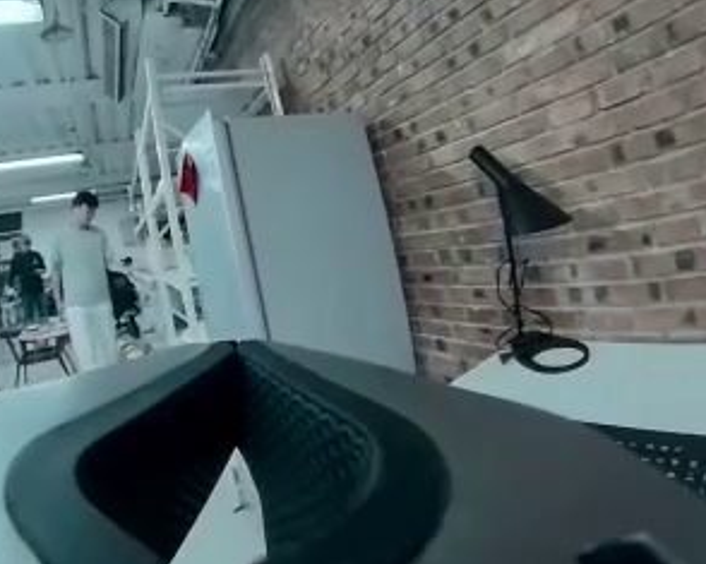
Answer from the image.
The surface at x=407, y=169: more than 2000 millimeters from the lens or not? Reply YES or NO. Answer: NO
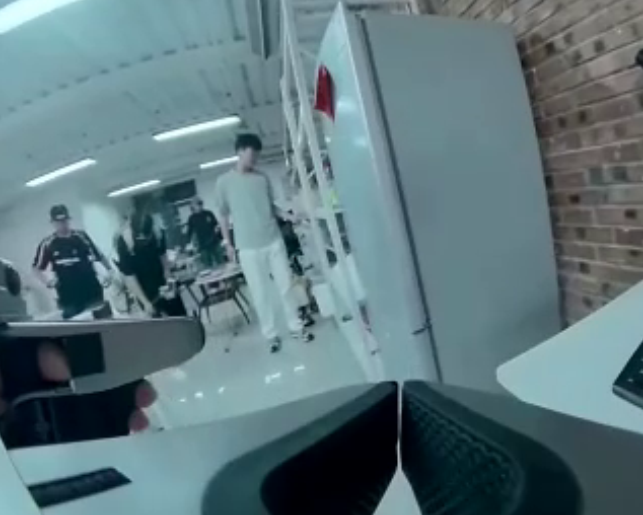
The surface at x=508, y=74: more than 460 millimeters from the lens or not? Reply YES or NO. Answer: YES
